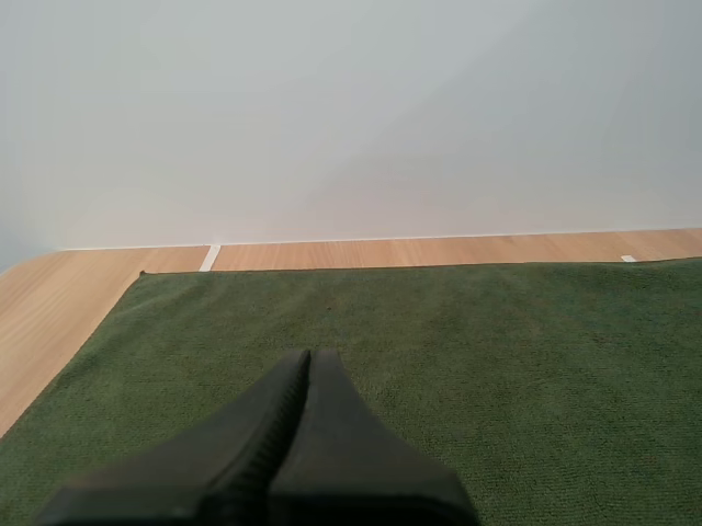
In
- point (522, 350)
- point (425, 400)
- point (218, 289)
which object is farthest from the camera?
point (218, 289)

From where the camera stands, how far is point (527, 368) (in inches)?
11.93

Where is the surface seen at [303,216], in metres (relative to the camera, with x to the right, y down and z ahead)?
(-0.062, -0.050, 0.479)

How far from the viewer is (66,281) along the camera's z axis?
16.99 inches

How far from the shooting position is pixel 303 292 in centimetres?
39.8

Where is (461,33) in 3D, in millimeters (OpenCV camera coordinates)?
(95, -210, 390)

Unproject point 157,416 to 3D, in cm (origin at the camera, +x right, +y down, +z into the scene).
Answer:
(-13.1, 10.2, 27.6)

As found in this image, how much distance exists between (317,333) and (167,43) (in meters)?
0.296

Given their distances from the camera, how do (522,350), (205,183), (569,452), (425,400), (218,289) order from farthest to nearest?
(205,183) > (218,289) > (522,350) > (425,400) > (569,452)

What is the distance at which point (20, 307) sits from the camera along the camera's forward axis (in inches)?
15.45

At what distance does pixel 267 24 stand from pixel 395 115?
14.4cm

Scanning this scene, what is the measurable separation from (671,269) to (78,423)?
51.6 centimetres

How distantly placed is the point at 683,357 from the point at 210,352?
356mm

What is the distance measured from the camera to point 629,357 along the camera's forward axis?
312mm

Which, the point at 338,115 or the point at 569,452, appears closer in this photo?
the point at 569,452

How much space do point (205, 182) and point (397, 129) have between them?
21.0cm

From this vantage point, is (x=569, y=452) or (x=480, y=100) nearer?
(x=569, y=452)

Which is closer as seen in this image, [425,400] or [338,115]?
[425,400]

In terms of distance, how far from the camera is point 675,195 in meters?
0.482

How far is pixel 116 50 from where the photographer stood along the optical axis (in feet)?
1.267

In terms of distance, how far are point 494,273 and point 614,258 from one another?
14.2cm

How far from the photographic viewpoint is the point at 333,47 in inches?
15.44

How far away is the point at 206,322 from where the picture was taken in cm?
36.1
